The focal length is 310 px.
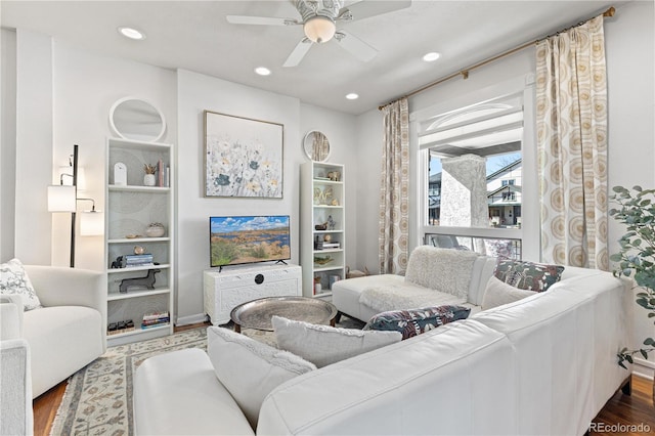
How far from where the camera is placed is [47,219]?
8.93 ft

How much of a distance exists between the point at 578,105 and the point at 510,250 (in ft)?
4.54

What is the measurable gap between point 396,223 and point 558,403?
2839 mm

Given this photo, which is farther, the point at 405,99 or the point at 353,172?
the point at 353,172

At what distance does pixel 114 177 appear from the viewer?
291cm

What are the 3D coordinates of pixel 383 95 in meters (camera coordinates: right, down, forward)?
(0.73, -1.61, 4.04)

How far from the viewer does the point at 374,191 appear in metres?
4.55

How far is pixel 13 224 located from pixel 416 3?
12.3ft

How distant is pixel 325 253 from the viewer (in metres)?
4.39

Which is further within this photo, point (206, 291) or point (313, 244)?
point (313, 244)

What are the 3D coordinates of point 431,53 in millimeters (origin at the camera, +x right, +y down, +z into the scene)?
(1000, -1581, 2951)

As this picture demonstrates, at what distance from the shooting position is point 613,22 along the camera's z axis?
233 cm

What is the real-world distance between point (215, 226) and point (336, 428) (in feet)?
9.98

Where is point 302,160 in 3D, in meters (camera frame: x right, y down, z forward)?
(-0.35, -0.81, 4.29)

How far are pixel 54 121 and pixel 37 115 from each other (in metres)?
0.12

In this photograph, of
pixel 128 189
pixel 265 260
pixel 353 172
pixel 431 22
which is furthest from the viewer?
pixel 353 172

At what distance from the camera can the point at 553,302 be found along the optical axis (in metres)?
1.33

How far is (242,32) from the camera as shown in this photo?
2611 millimetres

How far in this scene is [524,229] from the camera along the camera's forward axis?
288cm

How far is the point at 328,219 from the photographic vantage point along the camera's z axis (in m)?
4.47

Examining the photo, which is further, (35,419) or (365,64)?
(365,64)

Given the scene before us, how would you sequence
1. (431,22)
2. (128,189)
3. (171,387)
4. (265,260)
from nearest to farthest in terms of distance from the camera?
1. (171,387)
2. (431,22)
3. (128,189)
4. (265,260)

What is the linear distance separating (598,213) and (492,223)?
96 cm
